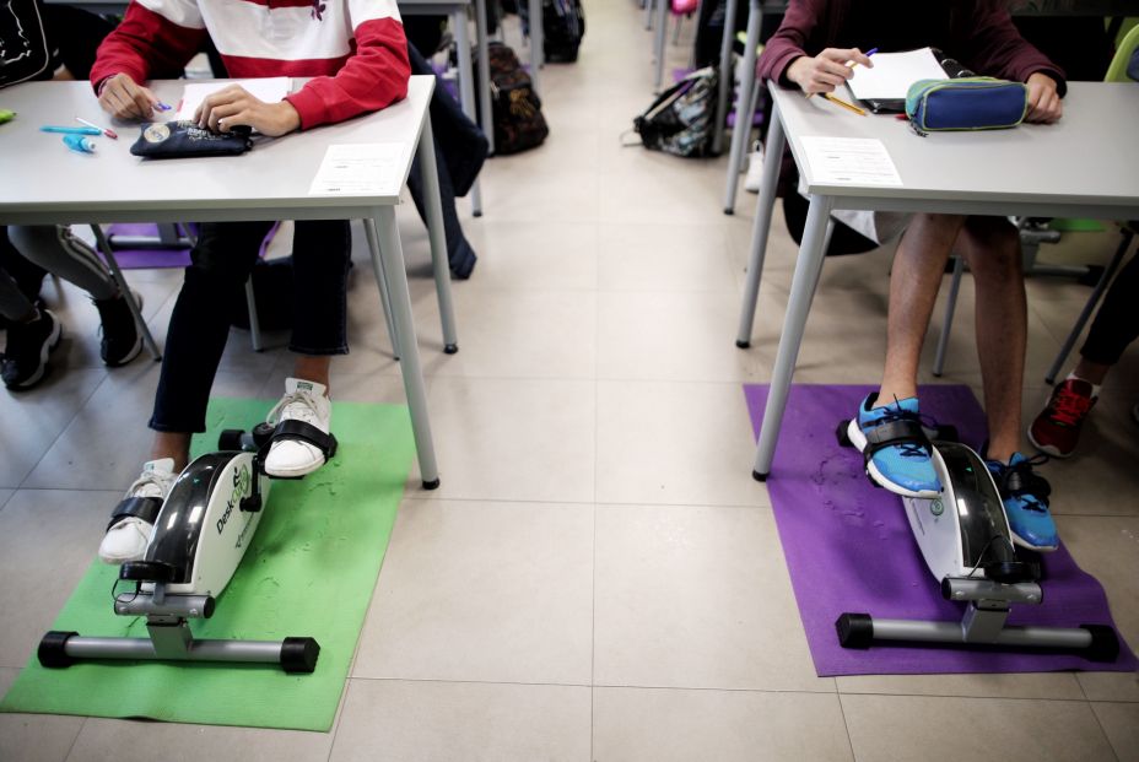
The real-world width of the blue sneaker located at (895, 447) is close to 0.4 ft.
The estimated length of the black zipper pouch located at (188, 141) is 0.6 ft.
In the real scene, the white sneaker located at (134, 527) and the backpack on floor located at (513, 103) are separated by 6.8 ft, point to point.
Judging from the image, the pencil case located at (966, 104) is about 0.7 ft long.
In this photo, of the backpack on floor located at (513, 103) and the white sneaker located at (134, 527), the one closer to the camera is the white sneaker.
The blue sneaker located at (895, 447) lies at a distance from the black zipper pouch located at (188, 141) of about 4.2 ft.
